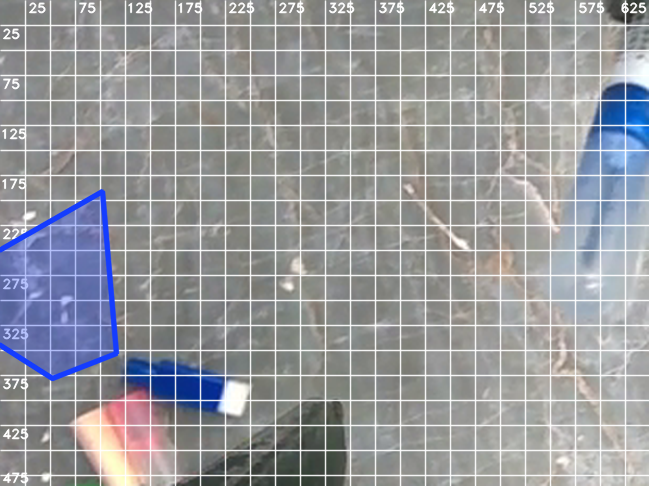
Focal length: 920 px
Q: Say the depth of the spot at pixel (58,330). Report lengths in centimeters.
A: Approx. 34.4 centimetres
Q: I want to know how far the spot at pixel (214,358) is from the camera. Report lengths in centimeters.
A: Approx. 34.1 centimetres
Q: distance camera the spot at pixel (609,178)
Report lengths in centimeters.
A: Approx. 14.7 centimetres
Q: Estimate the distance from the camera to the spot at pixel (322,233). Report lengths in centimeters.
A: Approx. 34.4 centimetres
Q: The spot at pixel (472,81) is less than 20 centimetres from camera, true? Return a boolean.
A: False
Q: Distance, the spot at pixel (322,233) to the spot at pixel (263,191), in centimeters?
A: Approx. 2.6 centimetres
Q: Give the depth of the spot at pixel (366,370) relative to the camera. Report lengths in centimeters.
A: Approx. 33.8 centimetres
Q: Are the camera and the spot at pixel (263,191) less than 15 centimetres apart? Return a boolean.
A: False
